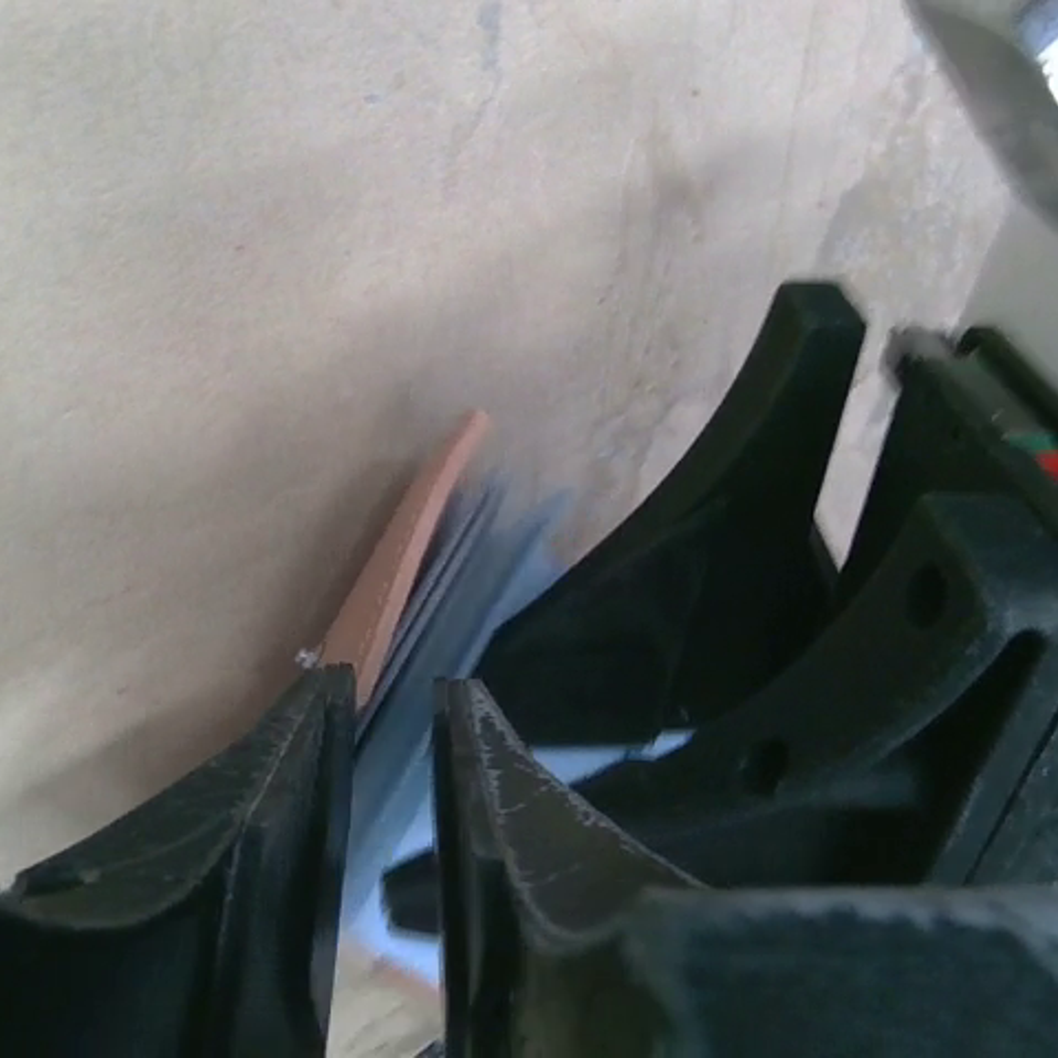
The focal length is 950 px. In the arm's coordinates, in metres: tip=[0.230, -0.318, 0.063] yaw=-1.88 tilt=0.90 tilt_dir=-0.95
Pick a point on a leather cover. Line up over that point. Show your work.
Leather cover: at (360, 638)
Going straight down, the gripper lands at: (239, 622)
Offset right in the picture ≈ 0.017 m
Offset up in the picture ≈ -0.002 m
Picture right, in the arm's axes = (cos(yaw), sin(yaw)) = (cos(-1.88), sin(-1.88)) = (-0.304, -0.953)
Picture up, in the arm's axes = (-sin(yaw), cos(yaw)) = (0.953, -0.304)
Move = offset right * picture right + offset up * picture up = 0.017 * (-0.304, -0.953) + (-0.002) * (0.953, -0.304) = (-0.007, -0.016) m
New position = tip + move = (0.230, -0.318) + (-0.007, -0.016) = (0.223, -0.334) m
Distance to move = sqrt((-0.007)^2 + (-0.016)^2) = 0.017 m
Lined up before moving (within 0.02 m)? 0.017 < 0.02, so yes
